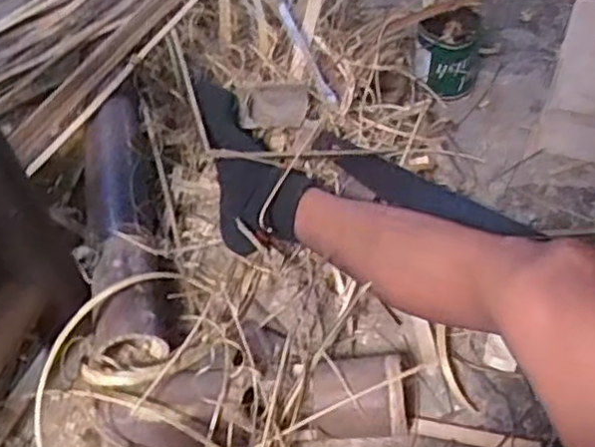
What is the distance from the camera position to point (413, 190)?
0.832 meters

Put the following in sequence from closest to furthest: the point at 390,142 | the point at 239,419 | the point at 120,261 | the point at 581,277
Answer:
the point at 581,277 < the point at 239,419 < the point at 120,261 < the point at 390,142

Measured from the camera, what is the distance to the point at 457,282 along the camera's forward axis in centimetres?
64.9

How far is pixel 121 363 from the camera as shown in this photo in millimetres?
726

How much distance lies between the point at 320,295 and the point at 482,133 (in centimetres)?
36.2

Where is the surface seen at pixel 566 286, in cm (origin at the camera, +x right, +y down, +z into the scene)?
(23.6, 5.6, 55.4)

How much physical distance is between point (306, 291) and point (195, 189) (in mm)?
224

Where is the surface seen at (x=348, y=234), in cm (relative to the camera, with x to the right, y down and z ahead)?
(5.6, 1.2, 70.2)

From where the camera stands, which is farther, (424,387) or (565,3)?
(565,3)

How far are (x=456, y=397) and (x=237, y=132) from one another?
1.405 ft

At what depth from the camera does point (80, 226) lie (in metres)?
0.868

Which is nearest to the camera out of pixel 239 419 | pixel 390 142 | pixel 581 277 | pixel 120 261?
pixel 581 277

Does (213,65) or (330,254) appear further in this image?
(213,65)

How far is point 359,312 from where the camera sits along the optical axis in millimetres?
776

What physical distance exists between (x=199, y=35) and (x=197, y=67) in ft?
0.296

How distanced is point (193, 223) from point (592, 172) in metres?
0.550

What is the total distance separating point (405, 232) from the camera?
2.218ft

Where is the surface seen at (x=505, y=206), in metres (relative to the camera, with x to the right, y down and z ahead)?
(0.282, -0.024, 0.859)

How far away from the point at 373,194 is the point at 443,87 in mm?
262

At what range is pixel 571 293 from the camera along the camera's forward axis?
21.71 inches

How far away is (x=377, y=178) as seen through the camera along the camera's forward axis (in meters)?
0.839

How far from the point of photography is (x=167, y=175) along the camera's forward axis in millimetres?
909

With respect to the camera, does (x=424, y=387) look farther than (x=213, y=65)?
No
